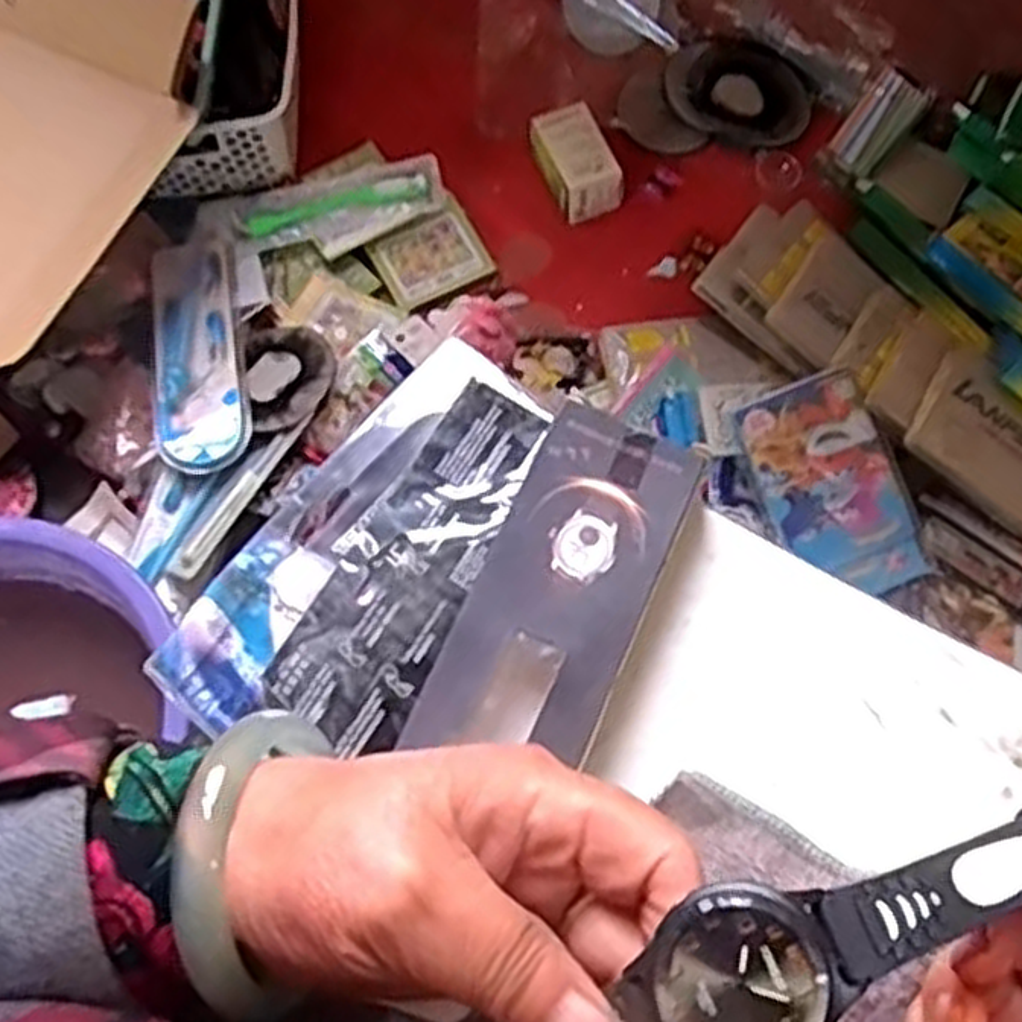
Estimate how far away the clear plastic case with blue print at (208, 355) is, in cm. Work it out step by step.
Opposite edges: (189, 237), (214, 472)
Physical size ≈ 18.6 cm
Size in pixels = √((214 − 189)² + (472 − 237)²) = 236 px
Focal length ≈ 1070 px
Depth = focal length × physical size ÷ size in pixels = 1070 × 18.6 ÷ 236 = 84.3 cm
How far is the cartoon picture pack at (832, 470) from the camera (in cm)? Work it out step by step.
Opposite edges: (788, 384), (880, 596)
Physical size ≈ 17.2 cm
Size in pixels = √((880 − 788)² + (596 − 384)²) = 231 px
Depth = focal length × physical size ÷ size in pixels = 1070 × 17.2 ÷ 231 = 79.7 cm
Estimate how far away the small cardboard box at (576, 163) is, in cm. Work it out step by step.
Opposite edges: (549, 111), (602, 216)
Physical size ≈ 10.3 cm
Size in pixels = √((602 − 549)² + (216 − 111)²) = 118 px
Depth = focal length × physical size ÷ size in pixels = 1070 × 10.3 ÷ 118 = 93.4 cm
